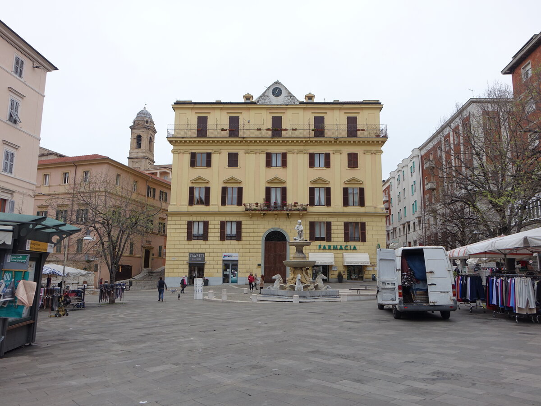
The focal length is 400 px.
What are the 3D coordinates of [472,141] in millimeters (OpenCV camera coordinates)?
(12276, -3717, 24125)

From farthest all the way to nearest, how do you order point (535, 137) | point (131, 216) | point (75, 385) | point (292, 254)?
1. point (292, 254)
2. point (131, 216)
3. point (535, 137)
4. point (75, 385)

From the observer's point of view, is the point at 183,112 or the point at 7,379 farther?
the point at 183,112

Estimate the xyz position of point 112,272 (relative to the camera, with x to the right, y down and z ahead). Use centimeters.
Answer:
(-869, 382, 2186)

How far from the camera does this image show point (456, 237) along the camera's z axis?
30.6 metres

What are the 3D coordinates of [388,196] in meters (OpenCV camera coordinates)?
(20.00, -1.03, 67.00)

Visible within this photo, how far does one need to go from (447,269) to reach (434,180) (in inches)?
1341

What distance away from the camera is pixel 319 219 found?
1535 inches

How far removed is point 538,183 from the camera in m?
16.1

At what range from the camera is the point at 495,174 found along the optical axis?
21891 millimetres

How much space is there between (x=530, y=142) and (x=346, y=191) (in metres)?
22.1

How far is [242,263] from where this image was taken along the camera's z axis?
3822 cm

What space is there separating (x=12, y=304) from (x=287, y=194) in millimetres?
32510

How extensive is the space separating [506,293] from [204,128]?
3347 centimetres

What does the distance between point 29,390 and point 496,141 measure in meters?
23.3

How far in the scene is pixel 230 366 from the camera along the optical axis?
698cm

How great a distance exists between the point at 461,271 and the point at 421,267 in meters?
22.0

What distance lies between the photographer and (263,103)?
41.6 metres

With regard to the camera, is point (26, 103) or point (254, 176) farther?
point (254, 176)

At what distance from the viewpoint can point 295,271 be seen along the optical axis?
24062mm

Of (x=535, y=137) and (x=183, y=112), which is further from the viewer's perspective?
(x=183, y=112)

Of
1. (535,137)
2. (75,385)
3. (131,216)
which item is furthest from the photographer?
(131,216)

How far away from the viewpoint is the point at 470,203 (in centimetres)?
2309
